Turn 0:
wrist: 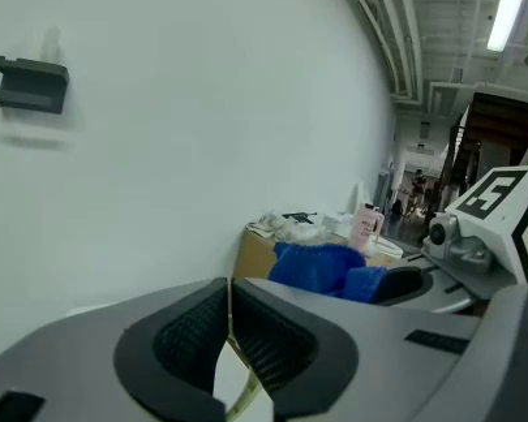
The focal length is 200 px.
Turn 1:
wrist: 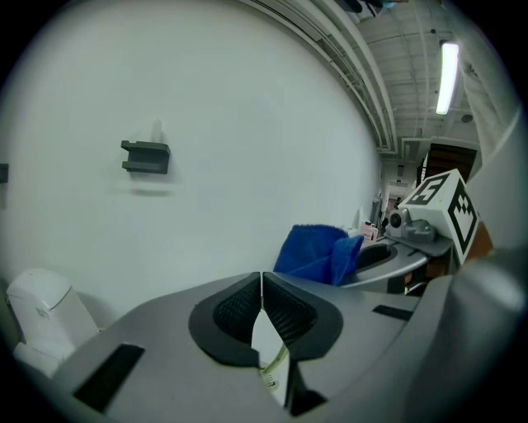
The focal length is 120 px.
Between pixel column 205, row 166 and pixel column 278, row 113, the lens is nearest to pixel column 205, row 166.
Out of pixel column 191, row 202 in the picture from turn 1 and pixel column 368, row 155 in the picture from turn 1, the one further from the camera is pixel column 368, row 155 in the picture from turn 1.
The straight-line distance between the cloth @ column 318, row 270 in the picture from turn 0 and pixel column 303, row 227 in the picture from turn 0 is 900 mm.
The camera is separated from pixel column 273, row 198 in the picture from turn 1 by 722 mm.
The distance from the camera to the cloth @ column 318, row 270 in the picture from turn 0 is 125 mm.
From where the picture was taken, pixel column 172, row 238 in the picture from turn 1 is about 459 mm away.
